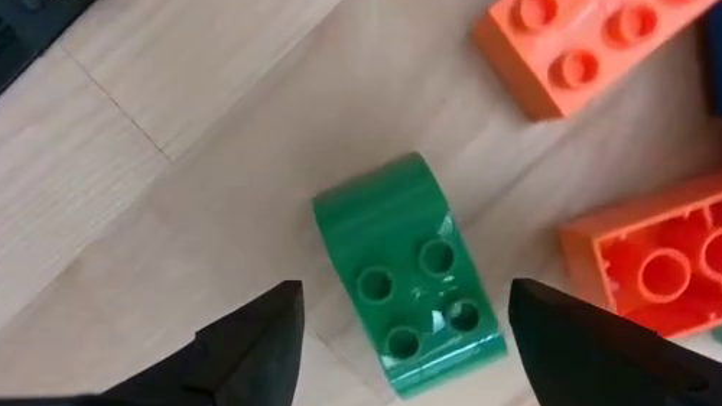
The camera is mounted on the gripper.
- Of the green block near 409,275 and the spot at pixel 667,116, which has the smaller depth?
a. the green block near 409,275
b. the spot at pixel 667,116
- a.
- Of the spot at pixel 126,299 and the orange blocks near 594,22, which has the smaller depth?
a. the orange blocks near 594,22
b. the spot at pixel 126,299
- a.
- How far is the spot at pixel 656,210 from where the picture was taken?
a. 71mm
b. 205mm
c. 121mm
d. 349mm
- c.
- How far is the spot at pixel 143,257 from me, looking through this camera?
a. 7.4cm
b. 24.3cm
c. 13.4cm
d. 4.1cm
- c.
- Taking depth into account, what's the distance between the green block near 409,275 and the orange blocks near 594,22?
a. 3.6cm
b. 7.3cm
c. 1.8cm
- b.
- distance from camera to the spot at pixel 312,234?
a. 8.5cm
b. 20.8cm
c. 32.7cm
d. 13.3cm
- d.
